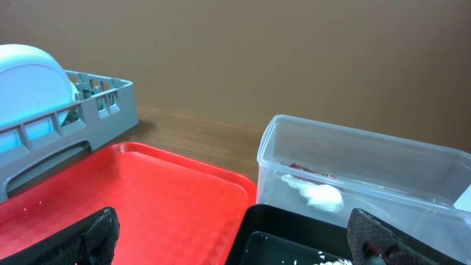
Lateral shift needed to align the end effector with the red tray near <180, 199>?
3.2 in left
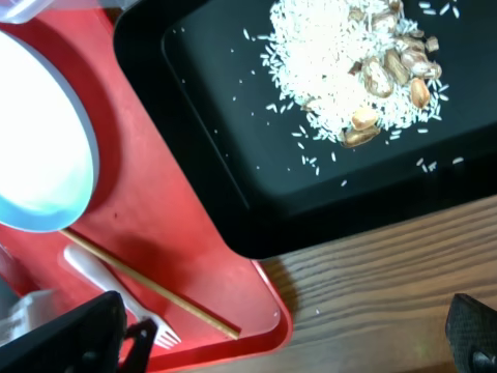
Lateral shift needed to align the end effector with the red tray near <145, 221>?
5.2 in left
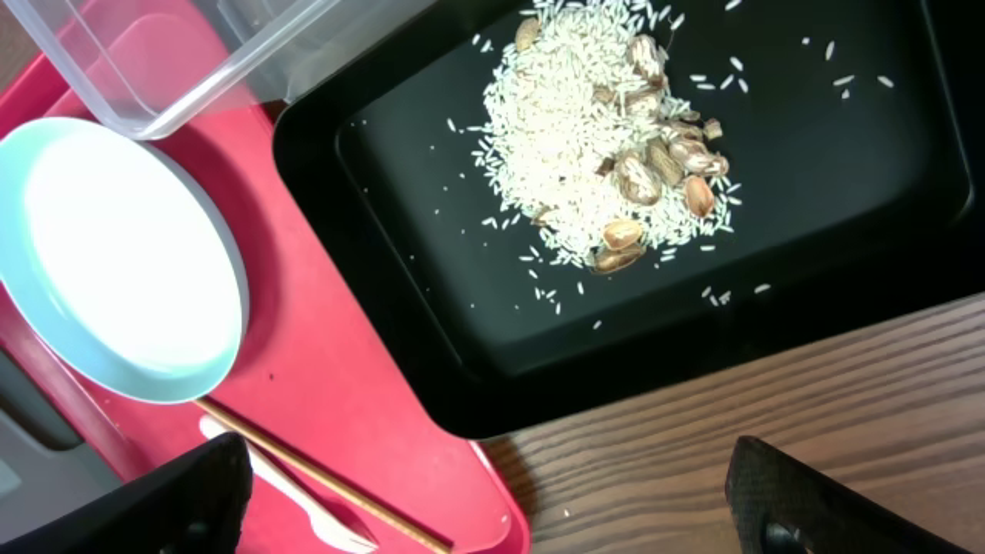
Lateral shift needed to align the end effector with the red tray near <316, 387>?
4.4 in left
